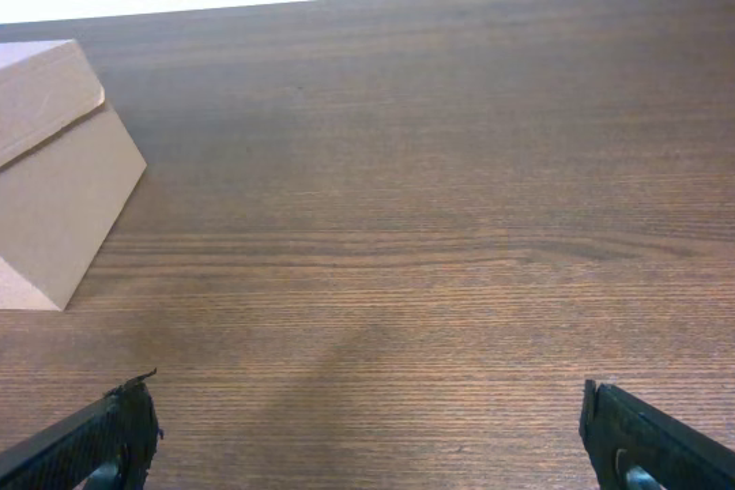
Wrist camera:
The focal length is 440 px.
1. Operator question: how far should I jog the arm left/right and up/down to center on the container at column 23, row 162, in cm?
The horizontal and vertical correction to target the container at column 23, row 162 is 18.6 cm left and 1.4 cm up.
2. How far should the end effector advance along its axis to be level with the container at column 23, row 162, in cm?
Counting only the direction the gripper points, the container at column 23, row 162 is ahead of the jaw tips by 15.5 cm.
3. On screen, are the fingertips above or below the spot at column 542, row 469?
In the image, the fingertips are above the spot at column 542, row 469.
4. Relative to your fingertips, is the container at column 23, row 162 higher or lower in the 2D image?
The container at column 23, row 162 is higher in the 2D image.
